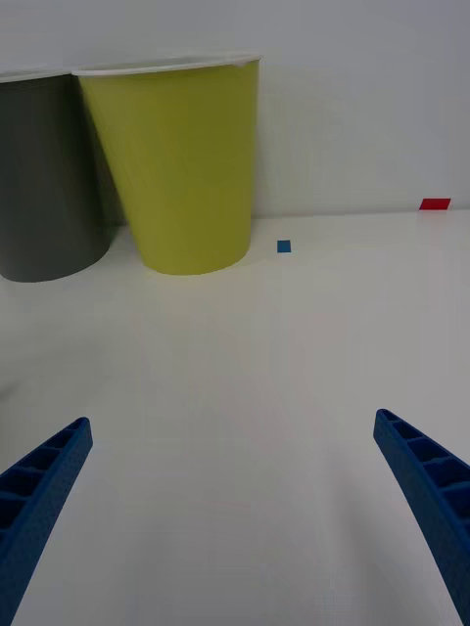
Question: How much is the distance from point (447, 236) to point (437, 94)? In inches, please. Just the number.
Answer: 7.1

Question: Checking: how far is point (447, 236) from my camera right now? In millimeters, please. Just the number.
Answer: 508

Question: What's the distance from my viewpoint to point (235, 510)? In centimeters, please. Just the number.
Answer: 25.0

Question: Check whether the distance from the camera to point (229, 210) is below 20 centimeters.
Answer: No.

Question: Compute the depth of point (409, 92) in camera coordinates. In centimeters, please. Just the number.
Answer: 49.0

